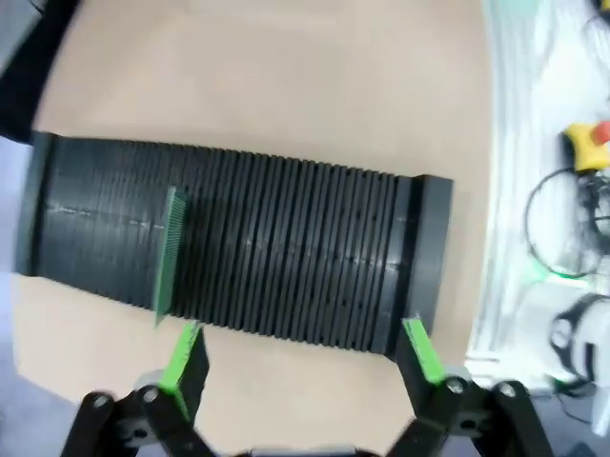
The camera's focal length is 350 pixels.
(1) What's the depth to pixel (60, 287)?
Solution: That's 35.5 cm.
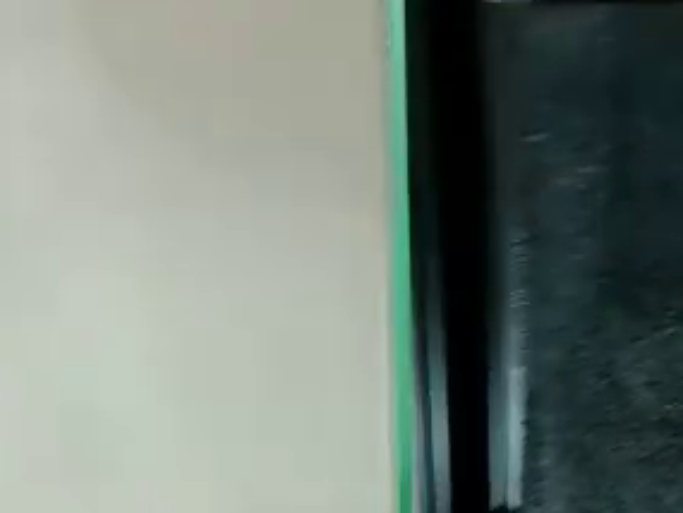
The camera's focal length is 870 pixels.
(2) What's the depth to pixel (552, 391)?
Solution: That's 23.7 cm.
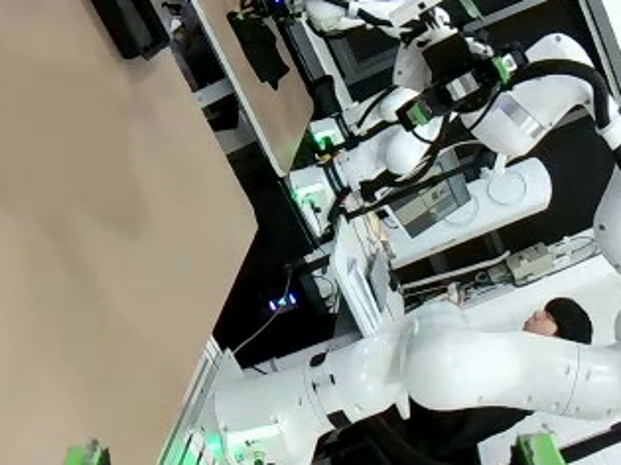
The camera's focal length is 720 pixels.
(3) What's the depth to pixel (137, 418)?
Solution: That's 57.0 cm.
